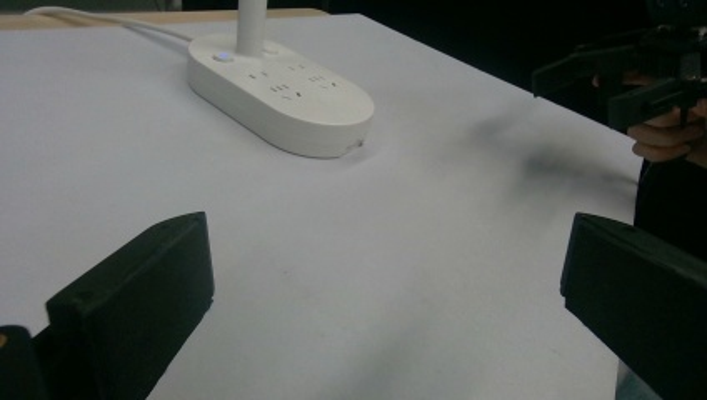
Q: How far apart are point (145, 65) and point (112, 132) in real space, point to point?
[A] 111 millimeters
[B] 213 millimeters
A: A
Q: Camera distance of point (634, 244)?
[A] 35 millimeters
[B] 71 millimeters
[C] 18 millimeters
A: B
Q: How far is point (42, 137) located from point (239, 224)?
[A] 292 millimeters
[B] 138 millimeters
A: B
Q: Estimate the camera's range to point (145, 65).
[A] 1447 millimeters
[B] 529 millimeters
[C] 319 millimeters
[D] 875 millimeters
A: C
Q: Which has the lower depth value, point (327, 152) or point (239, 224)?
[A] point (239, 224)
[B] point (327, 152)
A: A
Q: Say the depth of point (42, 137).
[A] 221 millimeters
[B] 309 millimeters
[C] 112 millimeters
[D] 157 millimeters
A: A
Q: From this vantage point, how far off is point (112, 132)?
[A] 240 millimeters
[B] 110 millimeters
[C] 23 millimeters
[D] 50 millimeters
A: A
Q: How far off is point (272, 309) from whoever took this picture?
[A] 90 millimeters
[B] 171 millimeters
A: B
